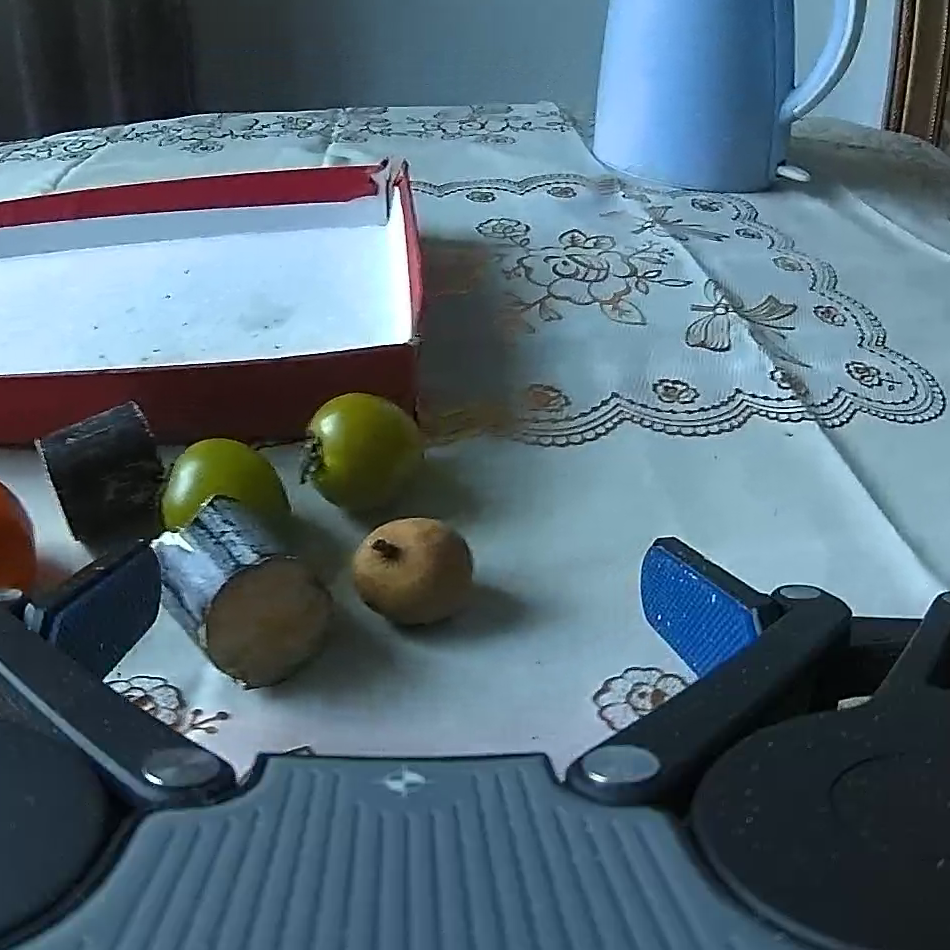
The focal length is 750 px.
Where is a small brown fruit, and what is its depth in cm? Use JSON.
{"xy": [411, 566], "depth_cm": 17.7}
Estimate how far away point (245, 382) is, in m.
0.233
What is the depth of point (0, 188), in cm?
51.5
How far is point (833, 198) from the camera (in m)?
0.484
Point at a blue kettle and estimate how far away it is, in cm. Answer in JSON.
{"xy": [700, 101], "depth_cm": 46.5}
